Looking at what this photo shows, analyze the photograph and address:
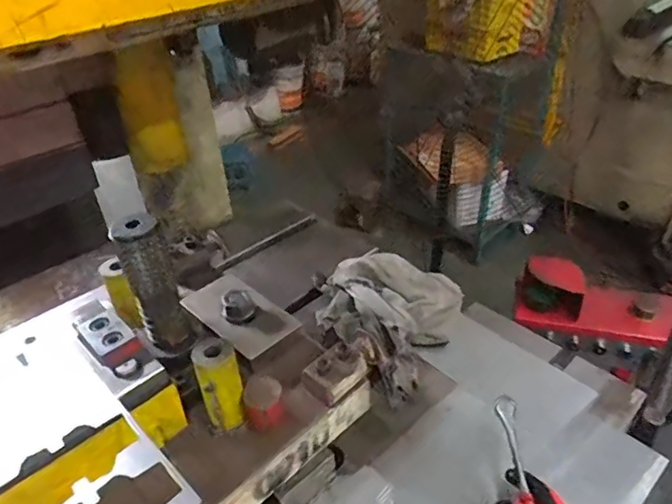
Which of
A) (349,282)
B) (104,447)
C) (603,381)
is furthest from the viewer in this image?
(349,282)

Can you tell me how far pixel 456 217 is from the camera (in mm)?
2604

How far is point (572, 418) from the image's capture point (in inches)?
28.38

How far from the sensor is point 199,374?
54.0cm

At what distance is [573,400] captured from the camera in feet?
2.423

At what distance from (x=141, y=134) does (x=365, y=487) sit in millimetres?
456

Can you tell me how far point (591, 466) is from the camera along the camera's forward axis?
26.50 inches

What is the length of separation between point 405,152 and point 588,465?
200.2 centimetres

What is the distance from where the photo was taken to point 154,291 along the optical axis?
55.9 centimetres

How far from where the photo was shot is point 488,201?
2.556 meters

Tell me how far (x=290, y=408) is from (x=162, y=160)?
0.333m

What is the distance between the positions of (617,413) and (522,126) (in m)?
2.244

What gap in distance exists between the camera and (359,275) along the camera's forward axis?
0.882m

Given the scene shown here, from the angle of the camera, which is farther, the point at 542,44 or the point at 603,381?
the point at 542,44

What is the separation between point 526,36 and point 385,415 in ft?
8.074

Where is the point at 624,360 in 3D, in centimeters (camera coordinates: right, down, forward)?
(66.4, 25.0, 122.3)

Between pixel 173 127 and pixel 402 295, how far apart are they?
0.564 meters

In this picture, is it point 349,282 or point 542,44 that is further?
point 542,44

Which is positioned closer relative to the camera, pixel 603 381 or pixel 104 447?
pixel 104 447

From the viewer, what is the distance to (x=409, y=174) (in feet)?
8.849

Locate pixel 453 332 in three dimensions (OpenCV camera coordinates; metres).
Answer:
(0.184, 0.125, 0.844)

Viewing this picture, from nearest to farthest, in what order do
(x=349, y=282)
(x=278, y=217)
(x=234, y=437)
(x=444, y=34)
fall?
(x=234, y=437), (x=349, y=282), (x=278, y=217), (x=444, y=34)

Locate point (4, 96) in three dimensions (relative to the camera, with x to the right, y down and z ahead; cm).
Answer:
(-20.6, -9.7, 35.3)
